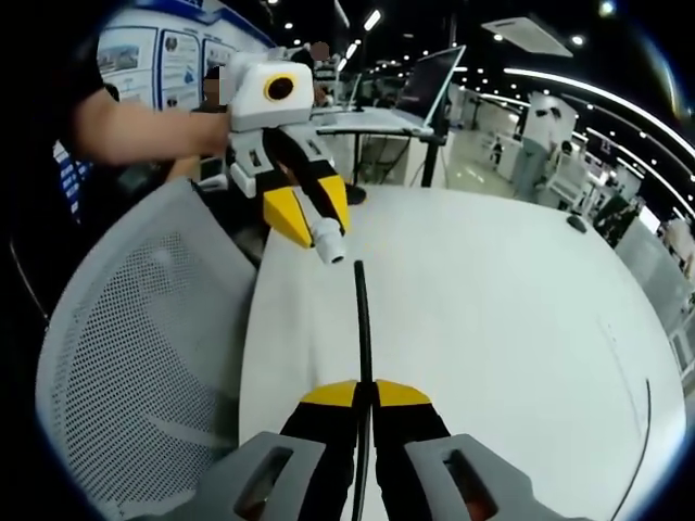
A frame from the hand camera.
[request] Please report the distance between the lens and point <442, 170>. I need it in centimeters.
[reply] 173.7 centimeters
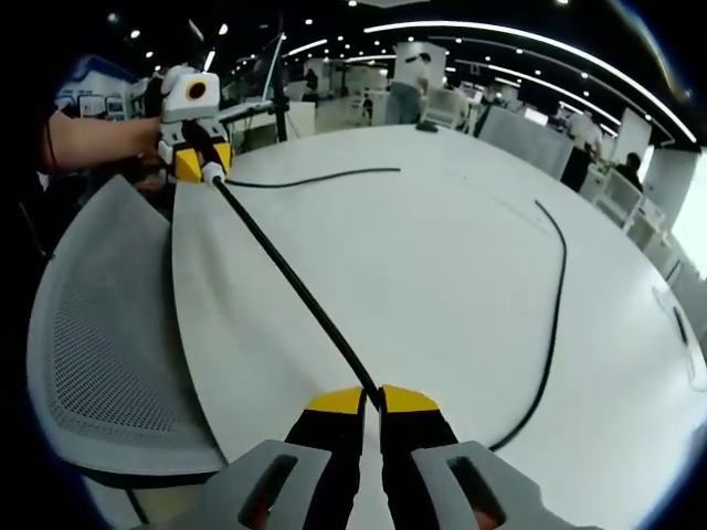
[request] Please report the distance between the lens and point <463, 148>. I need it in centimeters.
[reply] 68.3 centimeters
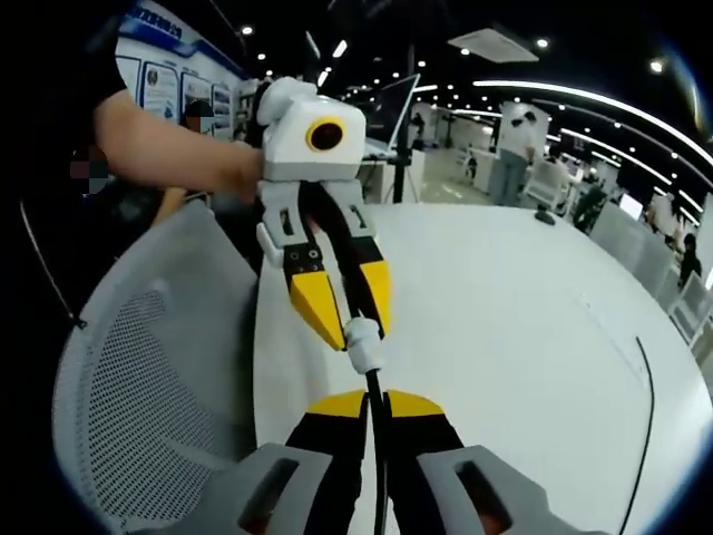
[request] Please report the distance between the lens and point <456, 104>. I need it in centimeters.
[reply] 446.2 centimeters
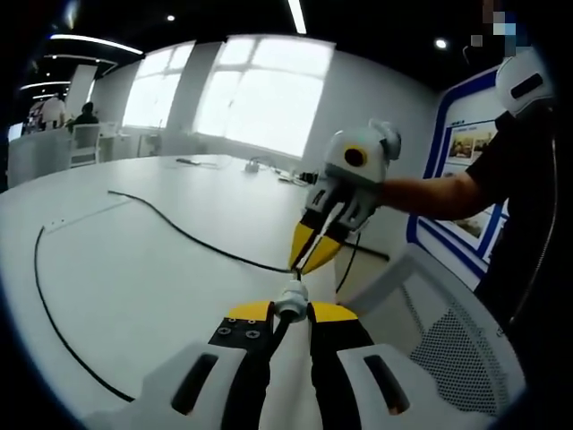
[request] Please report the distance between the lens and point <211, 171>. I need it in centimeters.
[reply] 98.9 centimeters
